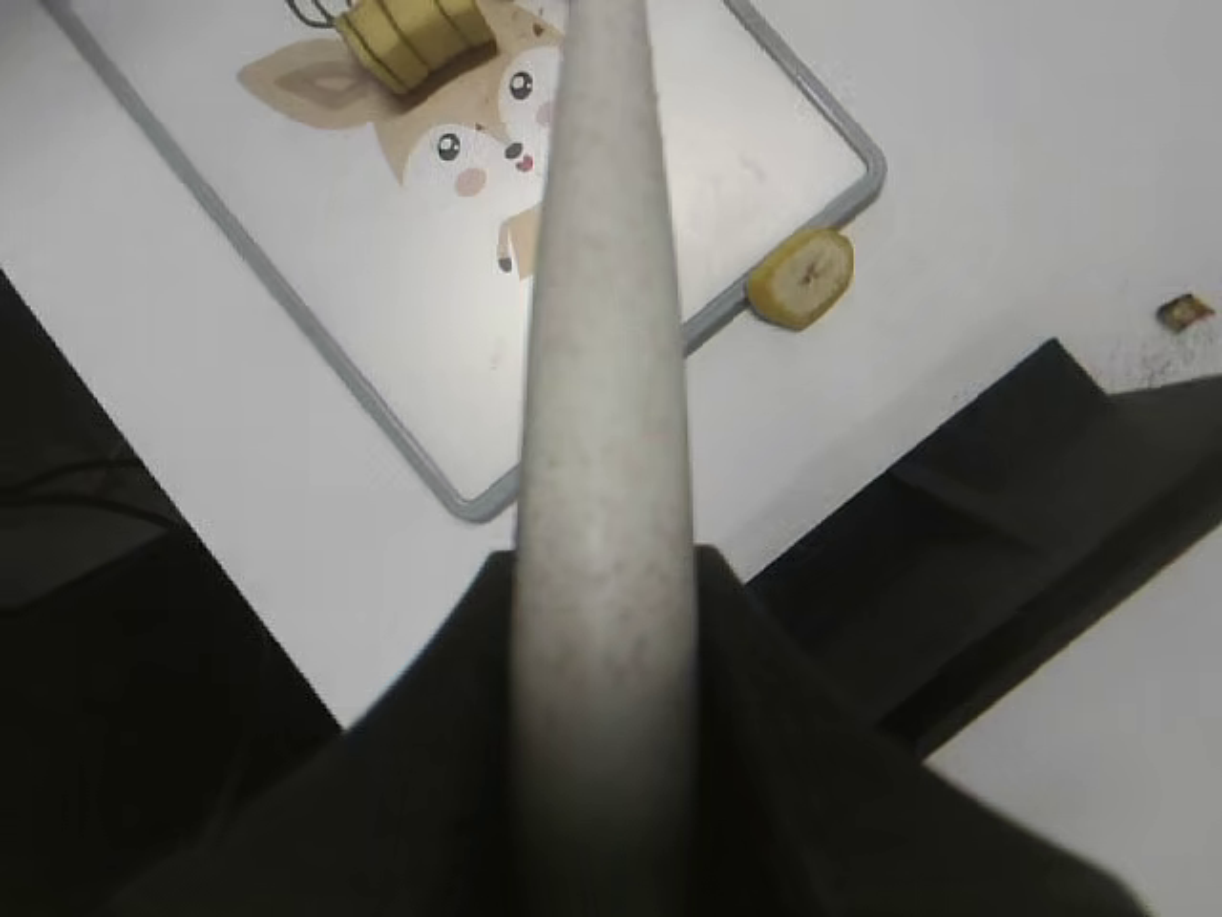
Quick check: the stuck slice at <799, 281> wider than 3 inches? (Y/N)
N
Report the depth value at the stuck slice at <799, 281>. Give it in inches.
About 14.3 inches
